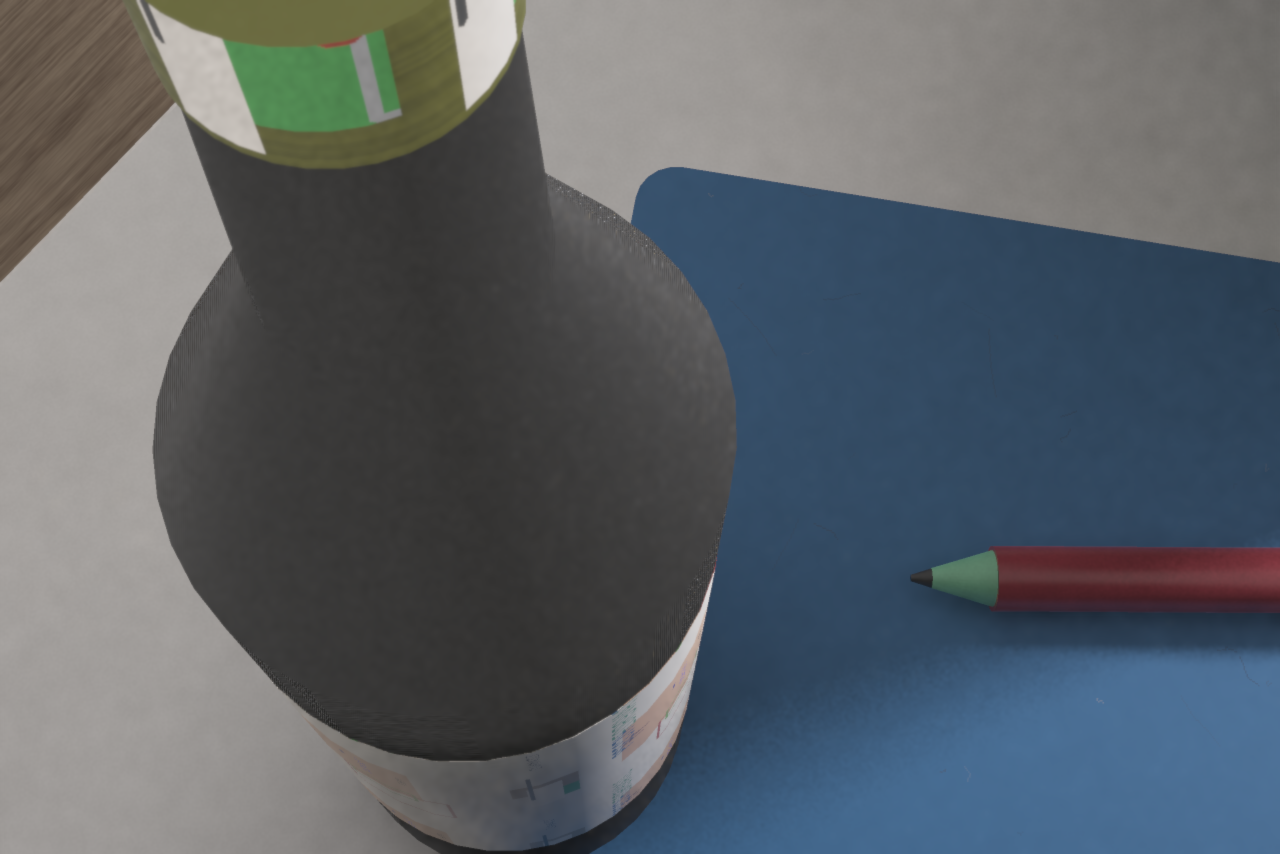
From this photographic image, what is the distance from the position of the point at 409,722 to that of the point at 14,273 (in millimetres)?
262

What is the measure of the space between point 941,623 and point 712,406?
205mm

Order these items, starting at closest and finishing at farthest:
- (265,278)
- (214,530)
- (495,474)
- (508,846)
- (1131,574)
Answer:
1. (265,278)
2. (495,474)
3. (214,530)
4. (508,846)
5. (1131,574)

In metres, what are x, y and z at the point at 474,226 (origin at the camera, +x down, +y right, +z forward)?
(-0.017, -0.014, 0.152)

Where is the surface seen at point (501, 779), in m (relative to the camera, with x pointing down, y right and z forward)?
(0.054, -0.021, 0.269)

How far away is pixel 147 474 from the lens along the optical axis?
1.390ft

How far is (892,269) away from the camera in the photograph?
1.458 ft

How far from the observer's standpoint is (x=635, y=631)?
0.723 feet

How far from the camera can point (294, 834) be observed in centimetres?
39.6

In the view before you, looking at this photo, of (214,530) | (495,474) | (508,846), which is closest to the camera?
(495,474)

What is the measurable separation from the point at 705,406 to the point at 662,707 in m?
0.085

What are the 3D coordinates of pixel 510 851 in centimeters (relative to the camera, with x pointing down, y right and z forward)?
(8.6, -2.6, 35.8)

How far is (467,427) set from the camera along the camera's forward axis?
182 millimetres

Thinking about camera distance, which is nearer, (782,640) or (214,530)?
(214,530)

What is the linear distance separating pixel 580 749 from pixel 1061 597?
17.3 cm

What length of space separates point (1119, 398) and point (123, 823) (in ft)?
0.834

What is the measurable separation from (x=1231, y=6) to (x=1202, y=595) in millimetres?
168

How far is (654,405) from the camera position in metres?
0.206

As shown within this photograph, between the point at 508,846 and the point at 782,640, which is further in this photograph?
the point at 782,640

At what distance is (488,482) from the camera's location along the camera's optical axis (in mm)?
189

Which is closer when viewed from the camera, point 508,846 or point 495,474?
point 495,474

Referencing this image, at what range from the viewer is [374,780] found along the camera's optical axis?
0.300 metres

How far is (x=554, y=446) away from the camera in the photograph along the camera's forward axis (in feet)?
0.628
